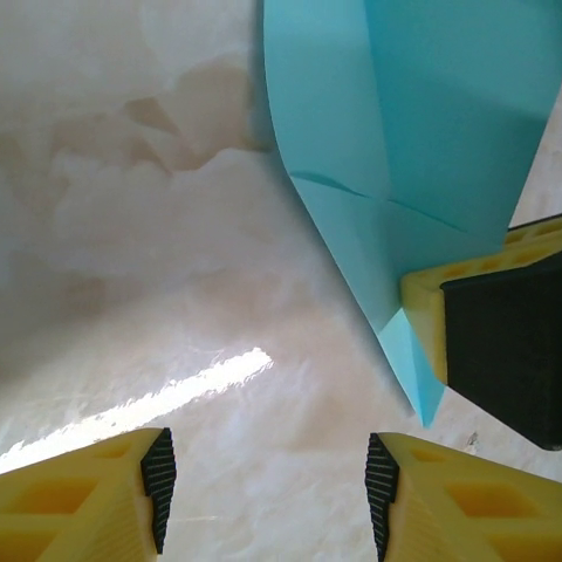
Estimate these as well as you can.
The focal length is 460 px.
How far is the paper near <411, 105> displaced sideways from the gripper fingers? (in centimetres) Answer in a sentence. To line the gripper up with the paper near <411, 105>, it needs to move 4.9 centimetres right.
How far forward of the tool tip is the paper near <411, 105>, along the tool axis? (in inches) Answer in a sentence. The forward offset of the paper near <411, 105> from the gripper's fingertips along the gripper's pointing direction is 4.1 inches.
